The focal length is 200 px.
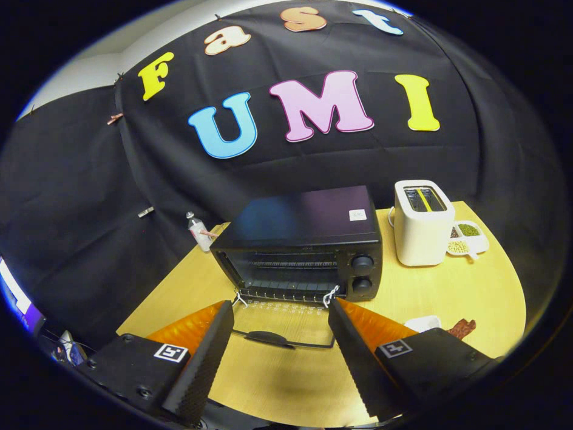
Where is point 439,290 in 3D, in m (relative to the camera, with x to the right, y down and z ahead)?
(0.328, 0.176, 0.296)

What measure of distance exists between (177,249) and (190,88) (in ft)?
3.402

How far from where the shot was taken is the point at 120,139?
2.585ft

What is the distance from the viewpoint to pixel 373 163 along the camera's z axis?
723mm

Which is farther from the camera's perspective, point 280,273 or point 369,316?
point 280,273

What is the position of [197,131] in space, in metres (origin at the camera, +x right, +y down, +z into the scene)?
(-0.409, -0.455, 0.788)

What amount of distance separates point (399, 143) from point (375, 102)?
206 millimetres

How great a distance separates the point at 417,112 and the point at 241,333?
3.348ft

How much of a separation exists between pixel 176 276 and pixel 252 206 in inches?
18.97

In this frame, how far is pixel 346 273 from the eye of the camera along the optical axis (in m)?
0.320

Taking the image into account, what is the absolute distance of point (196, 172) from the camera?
0.883 m

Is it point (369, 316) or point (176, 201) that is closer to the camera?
point (369, 316)

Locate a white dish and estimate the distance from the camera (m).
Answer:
[422,323], 0.253 m

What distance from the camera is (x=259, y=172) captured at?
855mm

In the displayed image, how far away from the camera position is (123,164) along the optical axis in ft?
2.761

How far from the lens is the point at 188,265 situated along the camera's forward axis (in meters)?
0.706

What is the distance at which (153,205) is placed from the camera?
0.972m

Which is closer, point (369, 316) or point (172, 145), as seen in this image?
point (369, 316)
